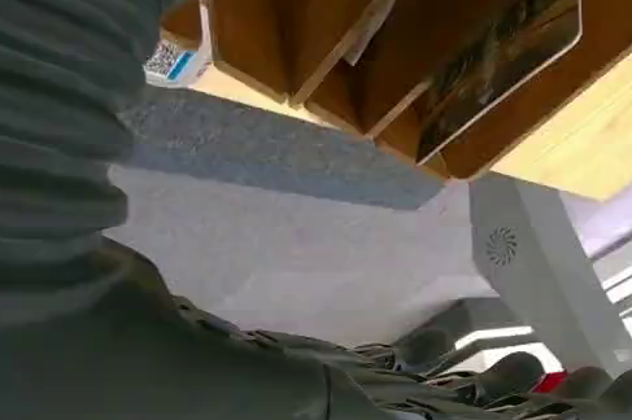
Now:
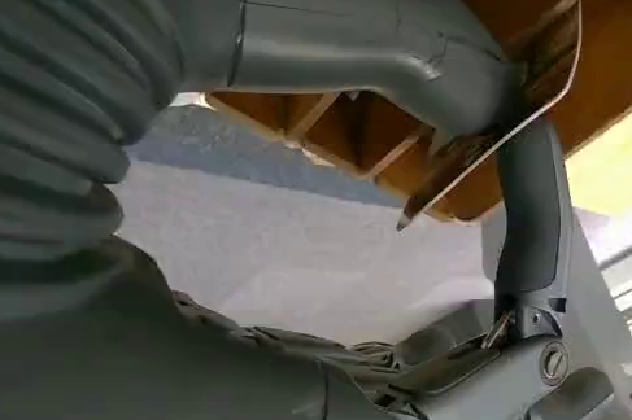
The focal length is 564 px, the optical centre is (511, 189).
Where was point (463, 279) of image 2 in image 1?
[454, 277]
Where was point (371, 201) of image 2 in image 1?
[359, 201]
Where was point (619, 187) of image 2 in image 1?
[606, 169]
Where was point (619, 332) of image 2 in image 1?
[610, 320]
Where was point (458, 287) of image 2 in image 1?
[449, 285]
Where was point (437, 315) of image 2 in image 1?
[429, 314]
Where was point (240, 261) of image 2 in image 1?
[229, 265]
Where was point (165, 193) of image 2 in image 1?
[151, 199]
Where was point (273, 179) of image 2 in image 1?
[260, 181]
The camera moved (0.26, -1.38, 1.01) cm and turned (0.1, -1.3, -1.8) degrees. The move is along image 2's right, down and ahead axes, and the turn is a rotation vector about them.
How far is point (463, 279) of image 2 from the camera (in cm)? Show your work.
Match in image 1: (454, 277)
Lens distortion: small
Corrected for the turn = (454, 277) rotated by (-0.1, 1.3, 1.8) degrees = (464, 276)
Disparity in y = 276 - 279 = -3 px, too small to triangulate
Depth ≈ 289.2 cm
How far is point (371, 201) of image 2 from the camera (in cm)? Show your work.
Match in image 1: (359, 201)
Lens distortion: small
Corrected for the turn = (359, 201) rotated by (-0.1, 1.3, 1.8) degrees = (372, 197)
Disparity in y = 197 - 201 = -4 px, too small to triangulate
Depth ≈ 194.4 cm
